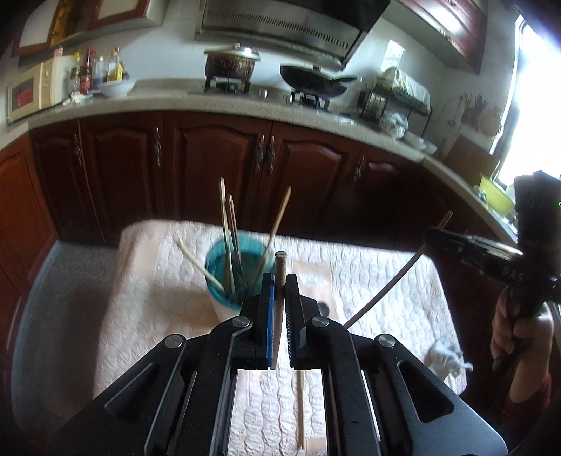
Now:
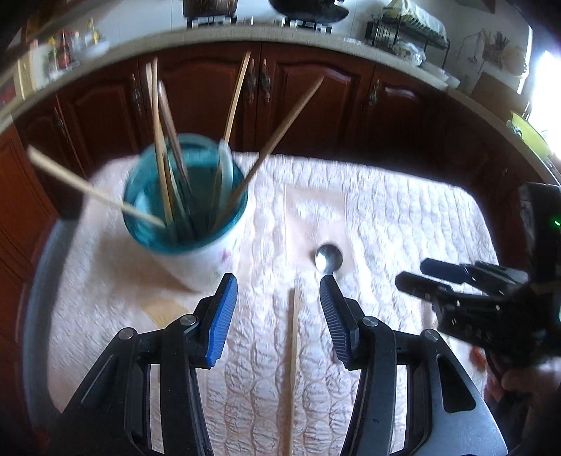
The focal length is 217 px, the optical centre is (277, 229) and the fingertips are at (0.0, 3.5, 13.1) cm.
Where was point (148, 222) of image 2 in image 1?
[216, 286]
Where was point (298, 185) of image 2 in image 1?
[301, 261]
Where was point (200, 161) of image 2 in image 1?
[247, 249]
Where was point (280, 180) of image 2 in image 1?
[289, 257]
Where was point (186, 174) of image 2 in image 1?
[240, 257]
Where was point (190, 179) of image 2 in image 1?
[241, 260]
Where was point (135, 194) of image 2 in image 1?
[212, 265]
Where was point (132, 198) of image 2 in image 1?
[210, 268]
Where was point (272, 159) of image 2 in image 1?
[283, 240]
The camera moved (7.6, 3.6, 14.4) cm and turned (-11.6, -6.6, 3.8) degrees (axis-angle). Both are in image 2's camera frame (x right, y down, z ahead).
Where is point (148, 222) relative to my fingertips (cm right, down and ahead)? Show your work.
Match in image 1: (216, 286)
Lens distortion: too large to triangulate
Depth by eye ≈ 18.5 cm
Right of the camera ≈ -12.7 cm
Down from the camera ≈ -0.7 cm
Offset = (right, down, depth) − fingertips = (-12.7, -0.7, 18.5) − (0.0, 3.5, 13.1) = (-12.7, -4.2, 5.4) cm
Is that point where the fingertips would close? no
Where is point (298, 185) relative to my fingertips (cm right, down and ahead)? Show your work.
Match in image 1: (301, 261)
Lens distortion: small
With the camera's turn undone = (301, 261) rotated by (11.6, 6.6, -3.8) degrees = (327, 214)
Parallax in x = 327 − 298 = 29 px
Pixels from centre = 327 − 277 = 50 px
Depth = (focal length × move right − pixels from centre × move ahead) ÷ parallax = (217 × 7.6 − 50 × 14.4) ÷ 29 = (1649.2 − 720) ÷ 29 = 929.2 ÷ 29 = 32.0 cm
Right of the camera = (x − centre x) × depth ÷ focal length = (298 − 277) × 32.0 ÷ 217 = 3.1 cm
Down from the camera = (y − centre y) × depth ÷ focal length = (185 − 229) × 32.0 ÷ 217 = -6.5 cm
Offset = (right, down, depth) − fingertips = (3.1, -6.5, 32.0) − (0.0, 3.5, 13.1) = (3.1, -10.0, 18.9) cm
Is that point where the fingertips would close? no
